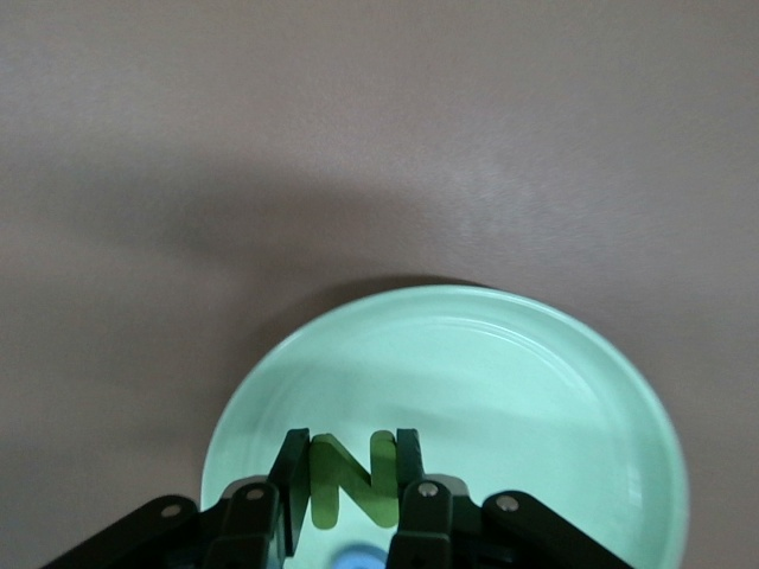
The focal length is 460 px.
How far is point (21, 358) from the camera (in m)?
0.206
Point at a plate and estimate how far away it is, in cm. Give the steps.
Location: (520, 400)
Edges: (242, 384), (679, 444)
Span in pixels = √((679 − 242)² + (444 − 384)²) = 441 px
Actual span ≈ 18.1 cm
Depth = focal length × actual span ÷ span in pixels = 460 × 18.1 ÷ 441 = 18.9 cm
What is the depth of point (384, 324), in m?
0.196
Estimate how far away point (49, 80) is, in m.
0.188
